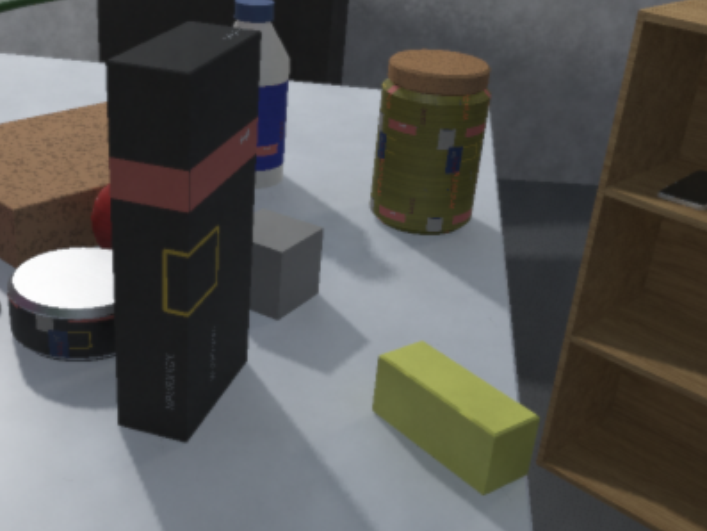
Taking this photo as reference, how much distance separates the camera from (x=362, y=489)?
47.0 cm

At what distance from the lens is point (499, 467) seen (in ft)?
1.546

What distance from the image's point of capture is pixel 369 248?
71.8 cm

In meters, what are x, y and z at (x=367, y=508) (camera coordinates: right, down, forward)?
(0.007, 0.114, 0.457)

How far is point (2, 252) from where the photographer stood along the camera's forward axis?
646 mm

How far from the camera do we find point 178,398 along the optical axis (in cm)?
47.7

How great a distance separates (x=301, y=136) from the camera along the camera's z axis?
929mm

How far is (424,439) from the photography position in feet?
1.636

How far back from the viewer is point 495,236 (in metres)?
0.757

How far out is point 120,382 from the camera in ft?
1.586

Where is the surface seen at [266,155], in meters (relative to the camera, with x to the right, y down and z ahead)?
(-0.071, -0.088, 0.794)
